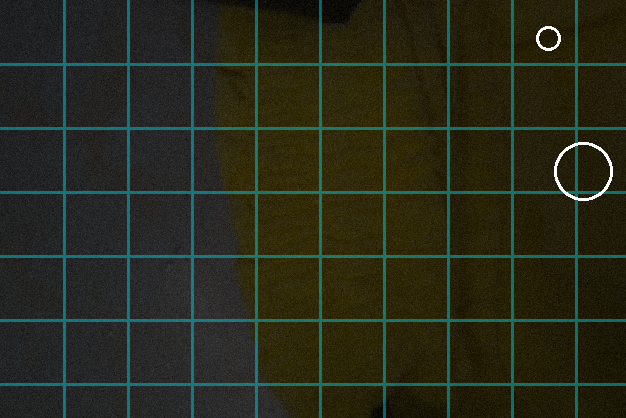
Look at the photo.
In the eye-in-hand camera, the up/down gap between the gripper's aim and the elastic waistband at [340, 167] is 2.5 inches up.
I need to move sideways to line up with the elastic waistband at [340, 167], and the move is 0.3 inches left.
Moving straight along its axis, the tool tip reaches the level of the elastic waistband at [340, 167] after 0.6 inches.
